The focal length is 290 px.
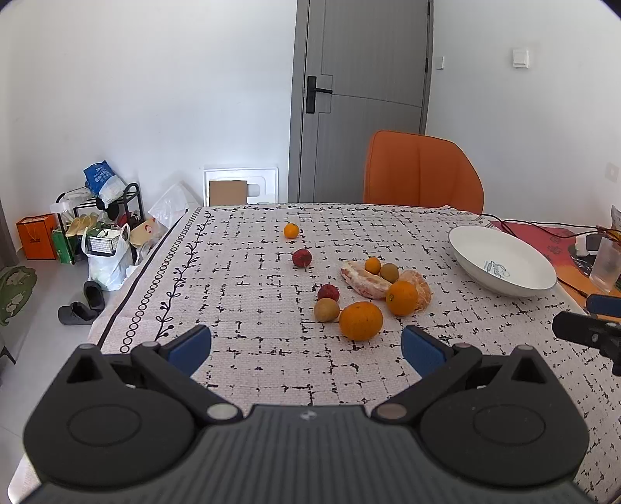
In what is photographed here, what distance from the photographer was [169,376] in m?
0.07

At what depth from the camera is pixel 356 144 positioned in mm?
1704

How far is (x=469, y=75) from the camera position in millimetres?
1132

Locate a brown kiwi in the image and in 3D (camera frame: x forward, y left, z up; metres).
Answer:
(326,310), at (0.298, -0.019, -0.054)

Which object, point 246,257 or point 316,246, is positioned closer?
point 246,257

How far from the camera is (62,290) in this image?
53.64 inches

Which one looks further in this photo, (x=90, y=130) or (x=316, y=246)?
(x=90, y=130)

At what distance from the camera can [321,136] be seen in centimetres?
165.9

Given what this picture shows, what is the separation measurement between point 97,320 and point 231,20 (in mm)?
1765

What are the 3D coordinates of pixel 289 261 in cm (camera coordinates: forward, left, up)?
(40.2, 2.6, -0.3)

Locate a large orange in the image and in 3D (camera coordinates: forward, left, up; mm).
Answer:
(360, 321), at (270, -50, -60)

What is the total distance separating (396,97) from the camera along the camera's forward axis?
157.4cm

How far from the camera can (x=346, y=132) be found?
166.0cm

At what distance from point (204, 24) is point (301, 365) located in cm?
186.7

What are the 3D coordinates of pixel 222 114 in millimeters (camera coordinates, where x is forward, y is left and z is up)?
(1525, 511, 866)

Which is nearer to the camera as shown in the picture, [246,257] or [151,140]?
[246,257]

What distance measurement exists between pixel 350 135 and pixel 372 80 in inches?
15.60

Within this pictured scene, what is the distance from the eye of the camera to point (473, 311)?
32.2cm

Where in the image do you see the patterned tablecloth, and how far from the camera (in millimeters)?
[241, 279], 353 millimeters

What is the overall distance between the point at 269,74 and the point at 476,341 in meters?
1.71
